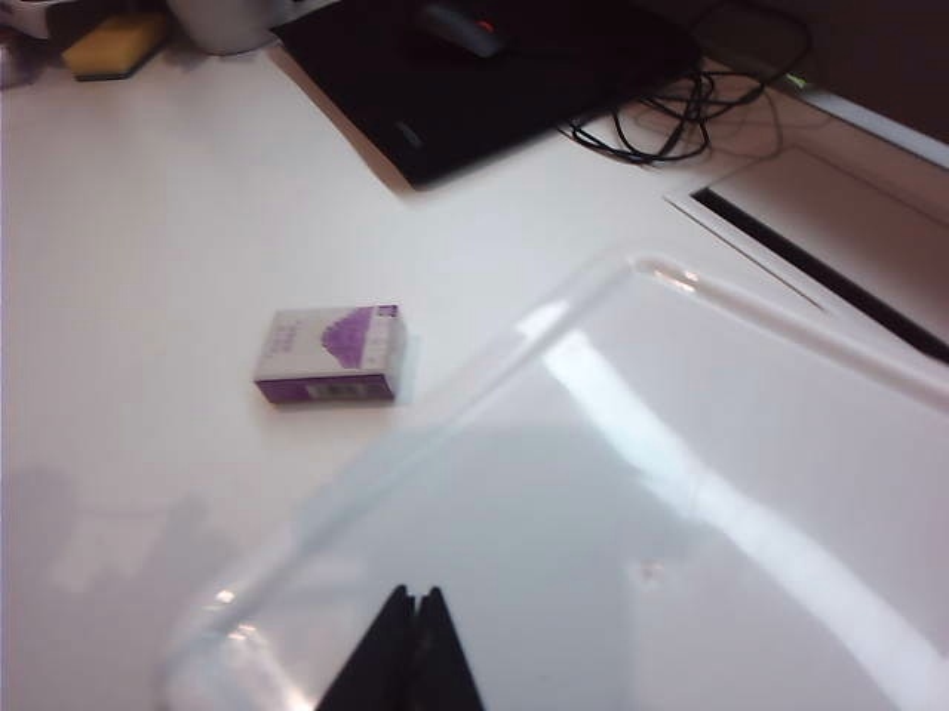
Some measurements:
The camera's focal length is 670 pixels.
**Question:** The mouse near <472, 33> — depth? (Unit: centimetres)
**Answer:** 57.9 centimetres

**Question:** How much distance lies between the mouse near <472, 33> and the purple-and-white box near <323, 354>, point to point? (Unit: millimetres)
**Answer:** 354 millimetres

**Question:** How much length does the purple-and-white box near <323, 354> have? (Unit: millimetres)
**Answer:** 79 millimetres

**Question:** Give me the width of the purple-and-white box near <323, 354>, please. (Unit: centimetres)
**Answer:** 5.4 centimetres

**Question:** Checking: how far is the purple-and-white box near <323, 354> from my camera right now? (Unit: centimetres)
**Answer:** 36.9 centimetres

